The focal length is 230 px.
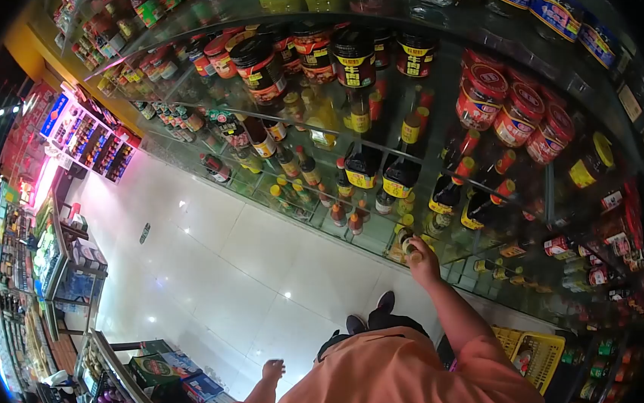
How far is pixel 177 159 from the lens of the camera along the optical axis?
1837 mm

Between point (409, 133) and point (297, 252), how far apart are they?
1.376m

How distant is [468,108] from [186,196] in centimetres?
243.9

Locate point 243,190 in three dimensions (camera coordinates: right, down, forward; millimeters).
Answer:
(-559, -78, 1593)

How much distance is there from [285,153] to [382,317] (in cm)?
117.7

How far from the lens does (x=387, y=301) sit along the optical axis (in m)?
1.429

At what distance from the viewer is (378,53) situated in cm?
33.3

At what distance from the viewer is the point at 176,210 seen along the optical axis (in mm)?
2113

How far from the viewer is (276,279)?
1.616 m

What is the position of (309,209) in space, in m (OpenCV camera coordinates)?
(-0.077, 0.049, 1.434)

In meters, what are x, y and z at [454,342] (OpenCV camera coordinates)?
(0.297, 0.309, 0.384)

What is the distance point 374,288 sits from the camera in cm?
148.4

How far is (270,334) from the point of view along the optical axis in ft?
5.108

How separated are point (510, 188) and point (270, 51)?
1.606 feet

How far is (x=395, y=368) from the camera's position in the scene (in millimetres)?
307

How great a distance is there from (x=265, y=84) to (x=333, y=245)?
1.314 meters

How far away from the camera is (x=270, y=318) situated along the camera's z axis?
1598 millimetres
